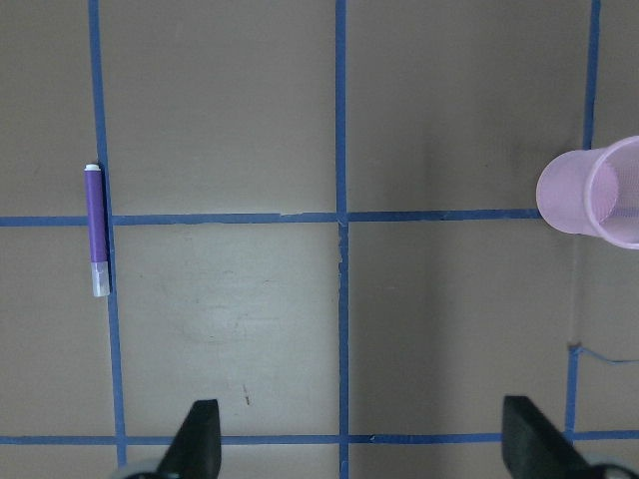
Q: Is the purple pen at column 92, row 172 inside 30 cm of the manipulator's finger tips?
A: No.
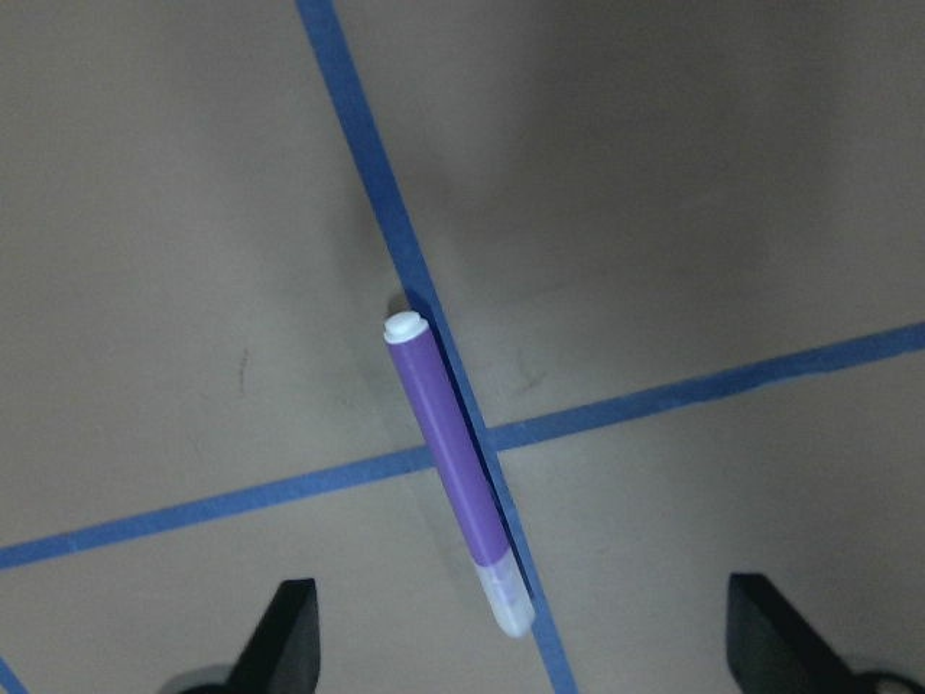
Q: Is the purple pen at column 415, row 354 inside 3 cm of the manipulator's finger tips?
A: No.
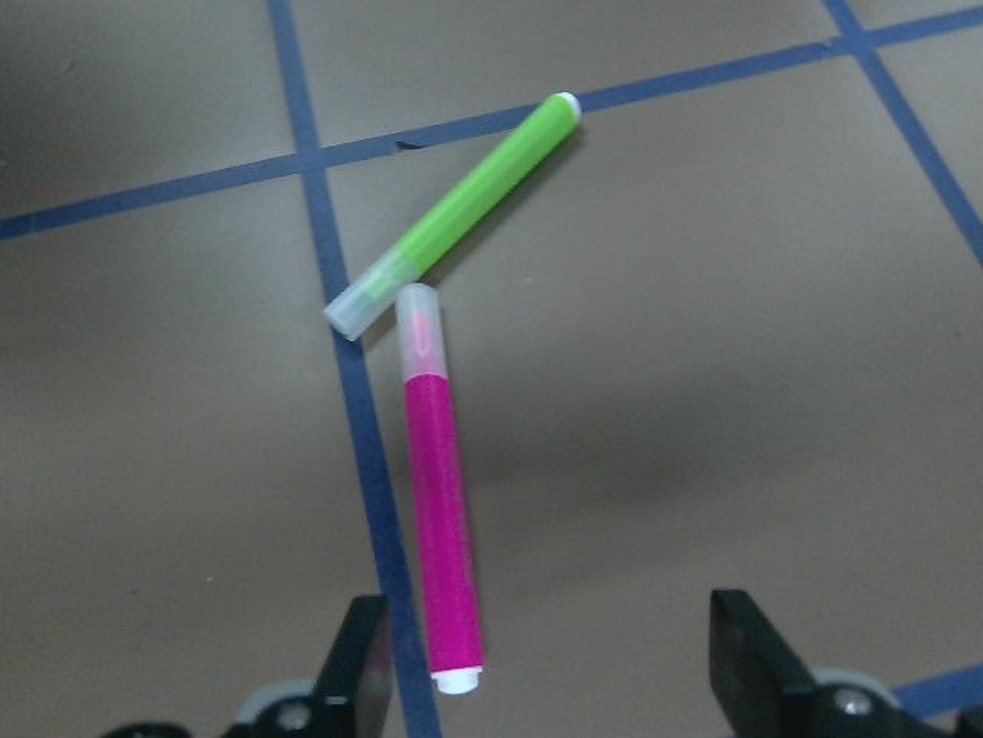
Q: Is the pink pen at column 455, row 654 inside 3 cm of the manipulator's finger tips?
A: No.
